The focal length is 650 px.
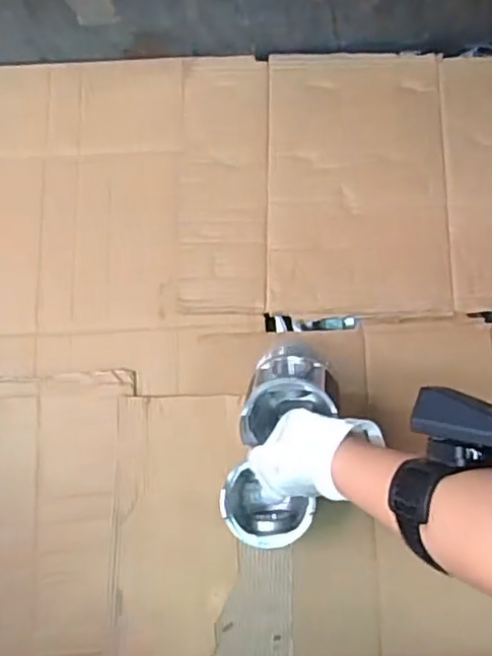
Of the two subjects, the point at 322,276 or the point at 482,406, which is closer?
the point at 482,406

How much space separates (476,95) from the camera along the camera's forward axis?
73.7 centimetres

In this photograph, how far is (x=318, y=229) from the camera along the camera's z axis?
0.720m

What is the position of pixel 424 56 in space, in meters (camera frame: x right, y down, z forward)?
(0.221, -0.334, 0.764)

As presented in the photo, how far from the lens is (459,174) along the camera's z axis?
2.326 ft

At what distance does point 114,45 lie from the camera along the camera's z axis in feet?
2.543

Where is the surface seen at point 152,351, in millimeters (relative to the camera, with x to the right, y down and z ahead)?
(-98, 24, 711)

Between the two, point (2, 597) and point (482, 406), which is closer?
point (482, 406)

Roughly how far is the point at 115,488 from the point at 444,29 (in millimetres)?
644

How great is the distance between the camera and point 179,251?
28.65 inches

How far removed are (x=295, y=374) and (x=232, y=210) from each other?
10.00 inches

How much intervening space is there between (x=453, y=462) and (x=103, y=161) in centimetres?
55.5

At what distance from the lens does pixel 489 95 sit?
2.413ft

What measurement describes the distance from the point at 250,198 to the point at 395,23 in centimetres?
27.1

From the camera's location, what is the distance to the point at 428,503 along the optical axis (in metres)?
0.370

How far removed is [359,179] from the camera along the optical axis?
2.381 feet

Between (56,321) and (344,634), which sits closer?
(344,634)

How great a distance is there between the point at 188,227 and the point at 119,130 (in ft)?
0.496

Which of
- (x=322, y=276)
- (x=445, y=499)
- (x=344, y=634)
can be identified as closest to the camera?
(x=445, y=499)

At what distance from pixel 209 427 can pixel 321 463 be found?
0.656 ft

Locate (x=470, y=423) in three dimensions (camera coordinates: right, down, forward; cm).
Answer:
(13.7, 5.7, 38.3)

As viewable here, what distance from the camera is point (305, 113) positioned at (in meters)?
0.761

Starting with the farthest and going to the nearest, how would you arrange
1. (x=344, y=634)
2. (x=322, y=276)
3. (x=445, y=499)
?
(x=322, y=276)
(x=344, y=634)
(x=445, y=499)
